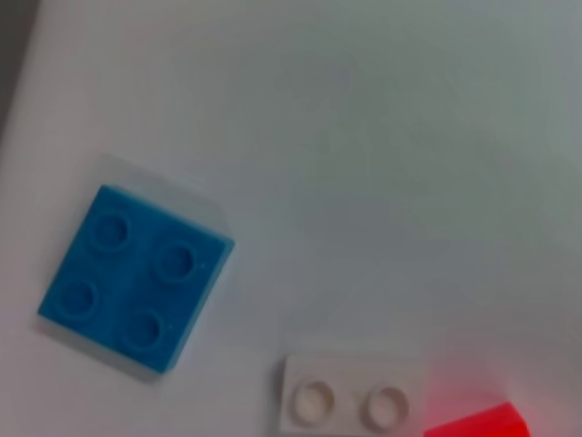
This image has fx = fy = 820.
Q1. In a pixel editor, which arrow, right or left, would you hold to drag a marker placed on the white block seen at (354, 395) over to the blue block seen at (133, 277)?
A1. left

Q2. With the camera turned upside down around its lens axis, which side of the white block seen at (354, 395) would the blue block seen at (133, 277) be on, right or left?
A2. right

